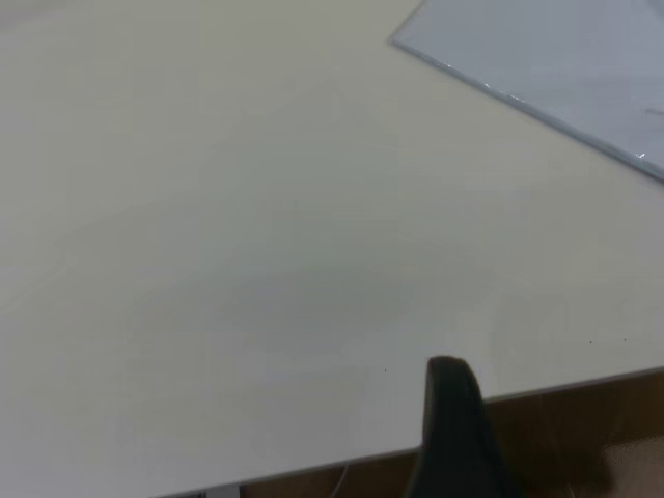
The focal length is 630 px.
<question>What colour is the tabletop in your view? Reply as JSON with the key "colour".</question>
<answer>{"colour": "white"}</answer>
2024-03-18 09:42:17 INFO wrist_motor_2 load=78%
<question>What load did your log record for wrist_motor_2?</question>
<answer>78%</answer>
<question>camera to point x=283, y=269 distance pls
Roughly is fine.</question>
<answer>about 510 mm</answer>
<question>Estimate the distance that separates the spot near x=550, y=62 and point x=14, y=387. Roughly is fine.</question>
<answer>about 528 mm</answer>
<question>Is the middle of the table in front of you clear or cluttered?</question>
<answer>The middle of the table is clear, with no objects sitting on it.</answer>
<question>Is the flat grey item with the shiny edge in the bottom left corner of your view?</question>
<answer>No, the flat grey item with the shiny edge is in the top right corner.</answer>
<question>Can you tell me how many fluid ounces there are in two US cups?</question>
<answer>There are 16 US fluid ounces in two US cups.</answer>
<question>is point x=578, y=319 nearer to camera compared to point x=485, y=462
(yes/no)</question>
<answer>no</answer>
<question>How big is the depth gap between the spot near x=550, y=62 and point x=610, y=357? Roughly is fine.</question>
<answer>about 118 mm</answer>
